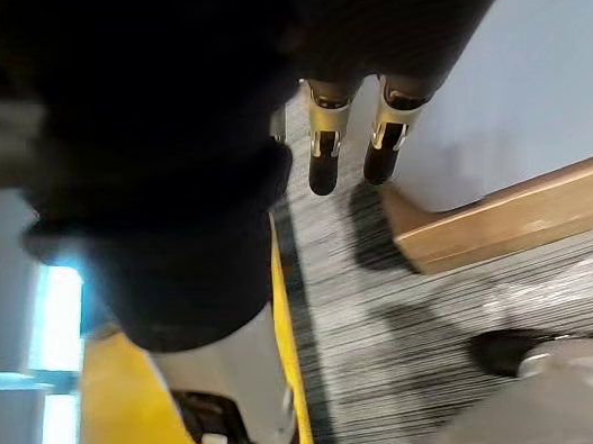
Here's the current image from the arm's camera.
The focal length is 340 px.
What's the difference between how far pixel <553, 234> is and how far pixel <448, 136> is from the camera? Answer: Approx. 22.7 cm
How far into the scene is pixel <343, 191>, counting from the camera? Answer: Approx. 74.5 cm
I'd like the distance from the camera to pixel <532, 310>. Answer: Approx. 53.2 cm
